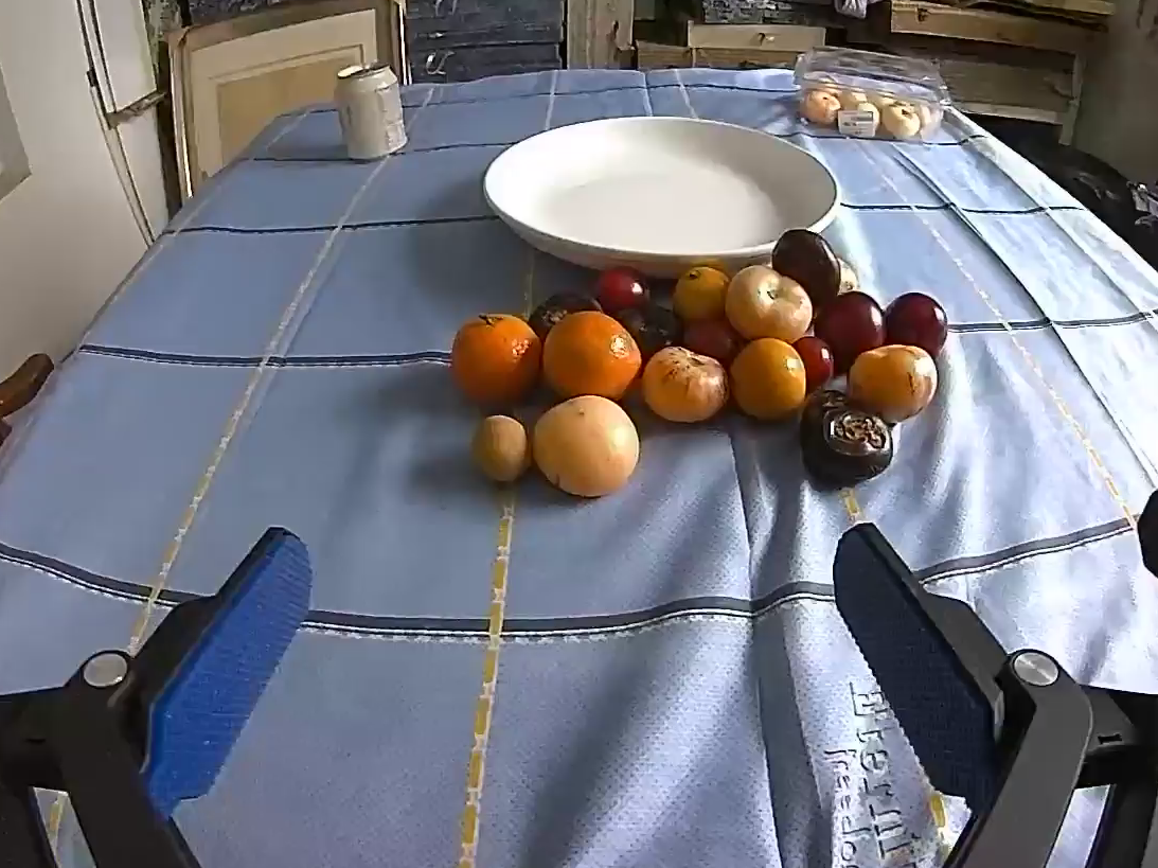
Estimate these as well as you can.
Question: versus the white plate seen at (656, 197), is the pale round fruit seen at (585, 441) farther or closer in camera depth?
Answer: Closer.

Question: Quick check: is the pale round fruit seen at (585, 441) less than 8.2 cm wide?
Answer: Yes.

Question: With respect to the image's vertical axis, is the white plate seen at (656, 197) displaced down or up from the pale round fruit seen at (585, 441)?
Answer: Up.

